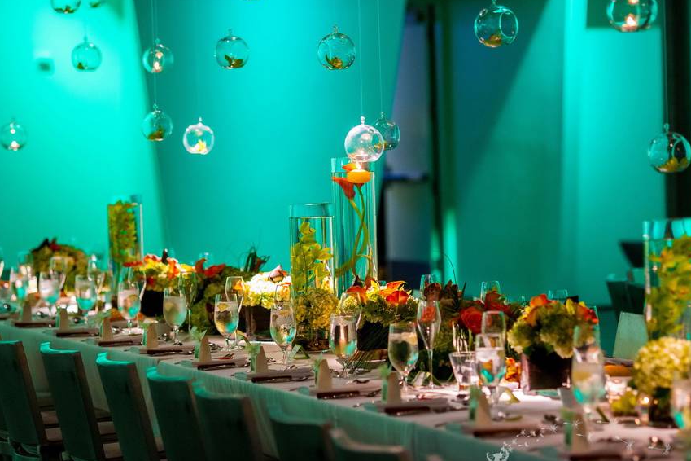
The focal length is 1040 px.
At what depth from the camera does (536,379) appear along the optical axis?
2.96 metres

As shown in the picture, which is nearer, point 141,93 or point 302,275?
point 302,275

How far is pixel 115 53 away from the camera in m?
10.7

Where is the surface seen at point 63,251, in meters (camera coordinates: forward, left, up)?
(6.92, 1.87, -0.14)

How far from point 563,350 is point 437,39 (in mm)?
10934

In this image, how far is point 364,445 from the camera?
212 cm

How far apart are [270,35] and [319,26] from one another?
1.43 ft

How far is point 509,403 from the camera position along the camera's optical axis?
2.81 metres

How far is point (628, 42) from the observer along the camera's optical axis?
12.9 meters

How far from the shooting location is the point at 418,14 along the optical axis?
1365 cm

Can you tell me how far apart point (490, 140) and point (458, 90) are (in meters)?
0.94

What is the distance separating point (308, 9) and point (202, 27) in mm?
1024

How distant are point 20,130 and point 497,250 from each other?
6115mm

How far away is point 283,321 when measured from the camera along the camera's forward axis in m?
3.63

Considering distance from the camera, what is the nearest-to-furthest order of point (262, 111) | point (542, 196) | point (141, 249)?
point (141, 249) < point (262, 111) < point (542, 196)

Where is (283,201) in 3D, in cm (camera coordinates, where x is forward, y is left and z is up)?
(925, 55, 26)

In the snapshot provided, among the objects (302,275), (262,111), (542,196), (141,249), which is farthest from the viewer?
(542,196)

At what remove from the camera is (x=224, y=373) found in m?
3.71

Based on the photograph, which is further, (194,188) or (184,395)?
(194,188)

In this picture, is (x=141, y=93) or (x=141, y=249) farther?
(x=141, y=93)

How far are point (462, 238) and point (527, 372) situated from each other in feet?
32.7

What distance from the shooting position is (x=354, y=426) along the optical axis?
2.90 metres

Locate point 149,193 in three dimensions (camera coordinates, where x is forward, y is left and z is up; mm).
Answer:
(10513, 1978, 373)
